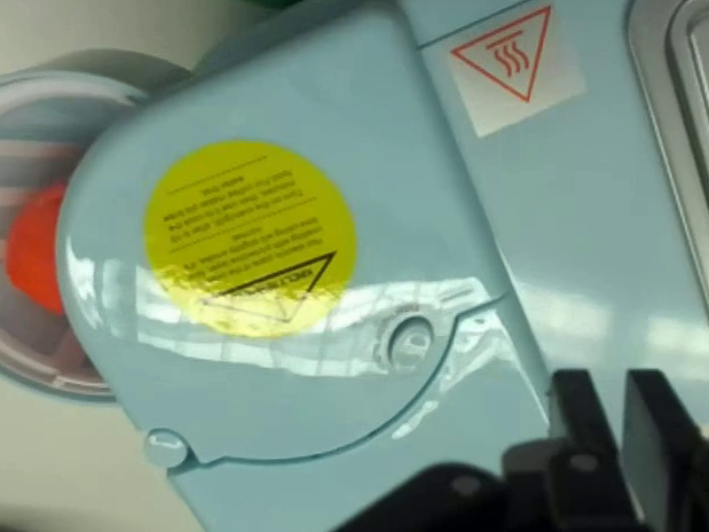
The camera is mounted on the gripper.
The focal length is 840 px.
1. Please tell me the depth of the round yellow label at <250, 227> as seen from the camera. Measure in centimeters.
25.8 cm
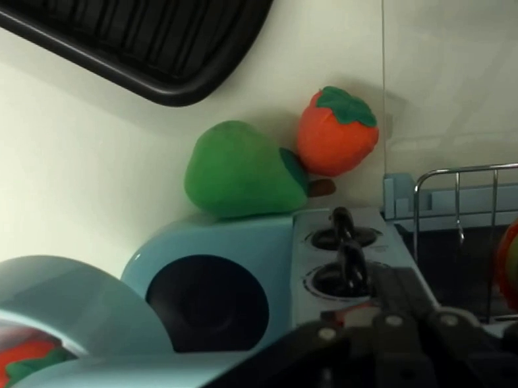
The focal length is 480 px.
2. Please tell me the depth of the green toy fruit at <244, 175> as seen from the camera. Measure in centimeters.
29.5 cm
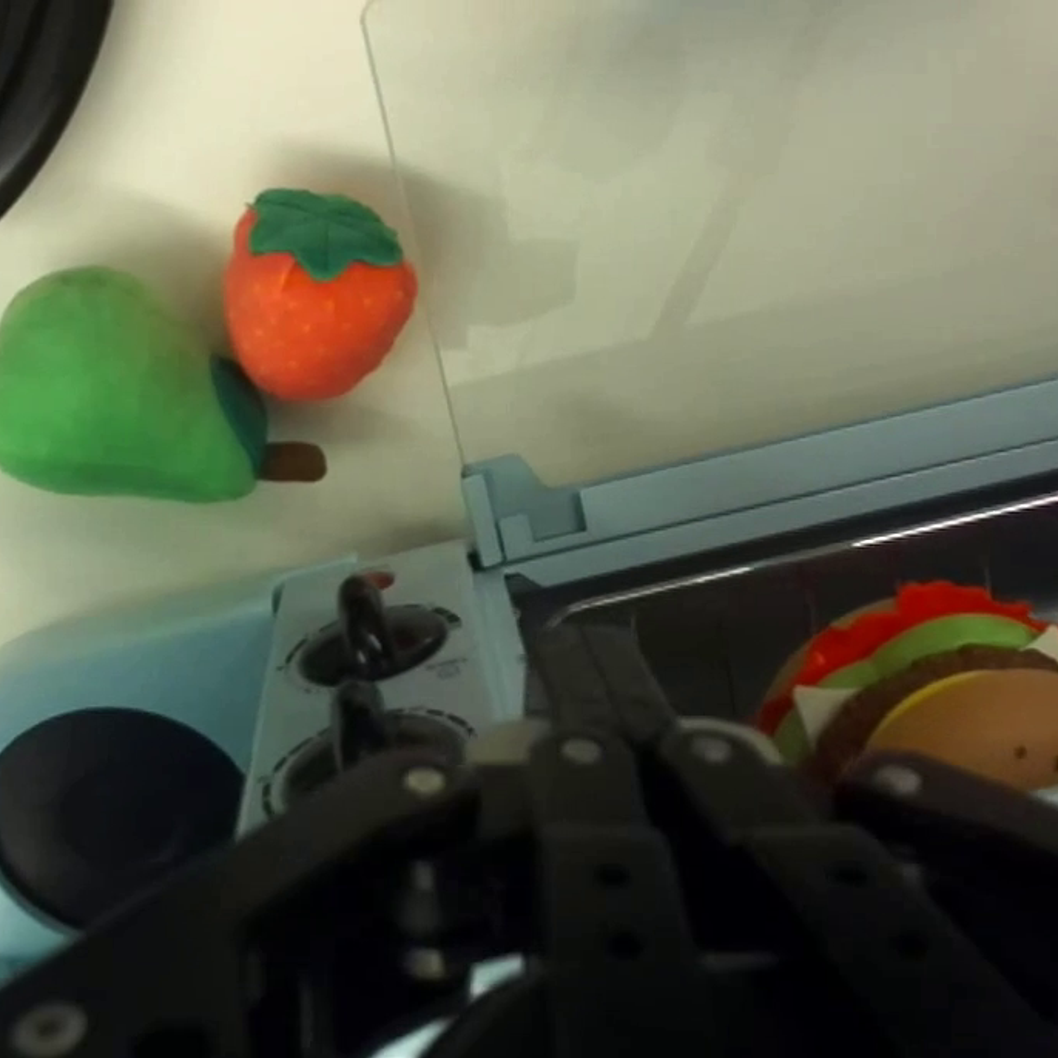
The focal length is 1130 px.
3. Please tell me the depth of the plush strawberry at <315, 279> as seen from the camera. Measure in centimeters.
28.5 cm
